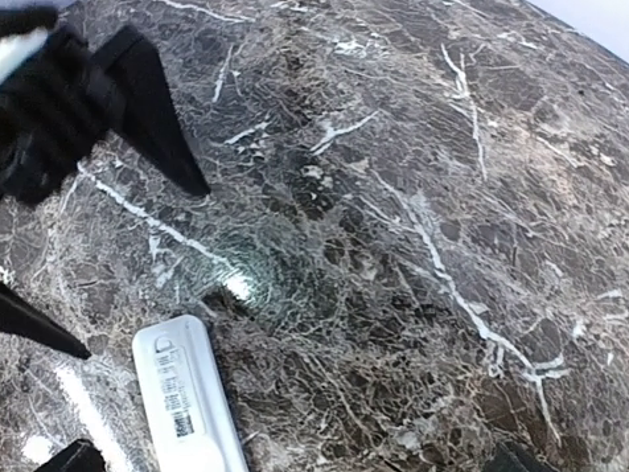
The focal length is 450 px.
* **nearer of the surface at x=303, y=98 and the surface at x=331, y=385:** surface at x=331, y=385
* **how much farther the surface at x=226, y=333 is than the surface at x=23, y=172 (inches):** 8
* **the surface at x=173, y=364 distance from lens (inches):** 10
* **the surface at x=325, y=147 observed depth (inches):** 14
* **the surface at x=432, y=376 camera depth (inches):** 10
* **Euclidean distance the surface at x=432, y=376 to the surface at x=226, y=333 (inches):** 5
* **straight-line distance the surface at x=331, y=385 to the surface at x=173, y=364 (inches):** 4
